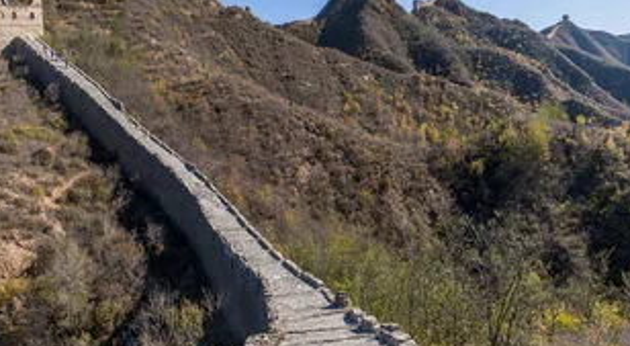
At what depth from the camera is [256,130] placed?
100ft

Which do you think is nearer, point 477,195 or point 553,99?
point 477,195

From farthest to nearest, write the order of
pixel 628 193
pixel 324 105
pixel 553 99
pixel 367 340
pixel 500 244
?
pixel 553 99
pixel 324 105
pixel 628 193
pixel 500 244
pixel 367 340

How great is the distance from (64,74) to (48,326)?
1422 centimetres

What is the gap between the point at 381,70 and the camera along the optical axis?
58.0 metres

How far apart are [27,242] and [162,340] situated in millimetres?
5681

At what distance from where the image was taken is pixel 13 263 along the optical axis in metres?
14.9

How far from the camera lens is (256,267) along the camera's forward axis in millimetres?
12531

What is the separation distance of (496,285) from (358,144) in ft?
65.6

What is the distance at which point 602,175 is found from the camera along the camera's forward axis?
35.4 m

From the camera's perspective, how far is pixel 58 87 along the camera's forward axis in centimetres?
2464

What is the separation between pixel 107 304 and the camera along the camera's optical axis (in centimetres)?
1428

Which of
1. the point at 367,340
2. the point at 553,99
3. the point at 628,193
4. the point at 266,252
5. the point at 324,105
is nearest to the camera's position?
the point at 367,340

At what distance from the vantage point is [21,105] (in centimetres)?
2307

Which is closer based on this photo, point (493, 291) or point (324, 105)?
point (493, 291)

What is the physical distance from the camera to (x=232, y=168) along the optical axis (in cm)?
2605

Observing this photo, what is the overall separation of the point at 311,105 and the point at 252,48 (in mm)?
9162

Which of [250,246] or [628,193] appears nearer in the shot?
[250,246]

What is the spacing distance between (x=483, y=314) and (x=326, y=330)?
6577mm

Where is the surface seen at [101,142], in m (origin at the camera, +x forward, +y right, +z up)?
(22.10, -8.25, 1.28)

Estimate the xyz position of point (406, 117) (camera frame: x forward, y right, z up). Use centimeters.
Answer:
(5127, 892, 538)

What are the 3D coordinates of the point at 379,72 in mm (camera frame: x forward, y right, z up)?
(57174, 7097, 10863)

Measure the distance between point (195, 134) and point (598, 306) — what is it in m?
20.3
